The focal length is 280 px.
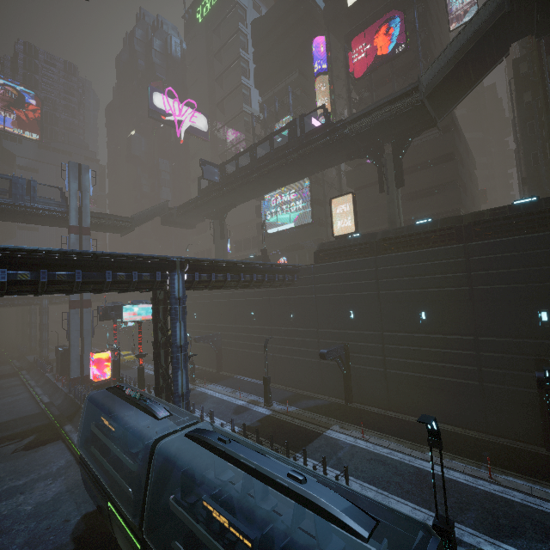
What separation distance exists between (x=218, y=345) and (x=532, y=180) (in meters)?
37.5

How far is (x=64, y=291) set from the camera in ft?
45.5

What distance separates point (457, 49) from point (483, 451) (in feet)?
85.1

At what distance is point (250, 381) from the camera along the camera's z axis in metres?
30.5

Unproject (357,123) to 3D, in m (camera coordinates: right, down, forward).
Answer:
(7.10, -13.13, 23.80)

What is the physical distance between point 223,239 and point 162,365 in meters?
26.1

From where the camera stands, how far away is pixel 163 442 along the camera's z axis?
364 inches

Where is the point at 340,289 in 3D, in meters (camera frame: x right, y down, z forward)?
(5.70, 1.23, 23.86)

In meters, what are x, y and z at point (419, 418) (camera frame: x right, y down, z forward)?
(4.09, 4.07, 7.77)

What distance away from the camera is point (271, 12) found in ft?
147

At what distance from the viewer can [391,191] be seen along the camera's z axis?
78.6 ft

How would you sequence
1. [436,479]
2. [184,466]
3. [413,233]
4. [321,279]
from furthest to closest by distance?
[321,279]
[413,233]
[436,479]
[184,466]

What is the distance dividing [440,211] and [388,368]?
60.6 ft

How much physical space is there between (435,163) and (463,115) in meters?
50.5

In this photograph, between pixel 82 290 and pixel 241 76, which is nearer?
pixel 82 290

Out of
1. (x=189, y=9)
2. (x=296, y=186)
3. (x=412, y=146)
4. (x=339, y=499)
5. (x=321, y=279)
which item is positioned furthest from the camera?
(x=189, y=9)

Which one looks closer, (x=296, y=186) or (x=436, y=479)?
(x=436, y=479)

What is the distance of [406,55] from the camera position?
104 feet

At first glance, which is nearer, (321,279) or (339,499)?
(339,499)

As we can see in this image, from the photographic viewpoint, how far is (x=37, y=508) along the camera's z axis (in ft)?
47.7

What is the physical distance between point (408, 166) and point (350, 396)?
25.8 metres

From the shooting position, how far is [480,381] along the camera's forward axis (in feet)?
57.3

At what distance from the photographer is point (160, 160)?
245 feet
